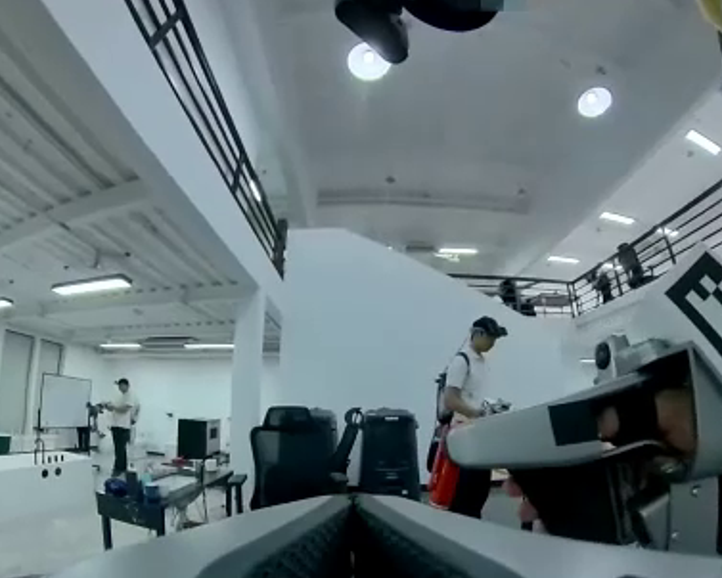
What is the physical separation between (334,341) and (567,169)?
6.179 m

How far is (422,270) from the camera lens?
4.155 m

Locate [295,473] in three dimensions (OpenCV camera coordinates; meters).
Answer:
(-0.444, 1.230, 1.647)

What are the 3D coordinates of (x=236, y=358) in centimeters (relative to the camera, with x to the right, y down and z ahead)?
(-126.8, 67.4, 271.8)

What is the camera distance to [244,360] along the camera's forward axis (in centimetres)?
272.5

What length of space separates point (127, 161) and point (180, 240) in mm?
1333

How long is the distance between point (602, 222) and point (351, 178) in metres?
6.811

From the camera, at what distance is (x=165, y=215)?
7.173 feet

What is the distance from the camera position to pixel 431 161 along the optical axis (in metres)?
5.889

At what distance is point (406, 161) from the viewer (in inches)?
232.66

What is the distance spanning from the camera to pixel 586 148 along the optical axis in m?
4.916

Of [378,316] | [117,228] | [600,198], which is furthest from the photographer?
[600,198]

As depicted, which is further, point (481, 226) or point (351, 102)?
point (481, 226)

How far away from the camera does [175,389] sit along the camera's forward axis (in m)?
4.825

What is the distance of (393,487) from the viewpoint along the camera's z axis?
2.347 metres

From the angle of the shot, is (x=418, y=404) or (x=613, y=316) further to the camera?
(x=613, y=316)

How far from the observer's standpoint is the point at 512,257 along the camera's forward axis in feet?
28.545

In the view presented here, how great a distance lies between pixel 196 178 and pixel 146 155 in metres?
0.462

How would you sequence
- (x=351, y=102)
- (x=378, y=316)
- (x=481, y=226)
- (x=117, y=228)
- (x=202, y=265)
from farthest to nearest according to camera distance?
(x=481, y=226) → (x=351, y=102) → (x=378, y=316) → (x=202, y=265) → (x=117, y=228)

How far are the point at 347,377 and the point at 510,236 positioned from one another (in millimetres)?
6986

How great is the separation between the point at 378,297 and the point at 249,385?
6.733 ft

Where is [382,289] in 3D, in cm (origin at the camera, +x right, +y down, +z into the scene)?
(28.9, 0.8, 399.8)

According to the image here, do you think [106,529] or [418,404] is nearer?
[106,529]
